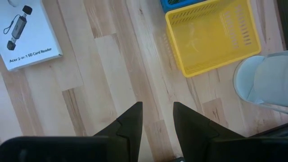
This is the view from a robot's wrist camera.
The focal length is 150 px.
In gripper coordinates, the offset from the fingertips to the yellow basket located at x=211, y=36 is 13.0 cm right, 3.8 cm up and 22.7 cm forward.
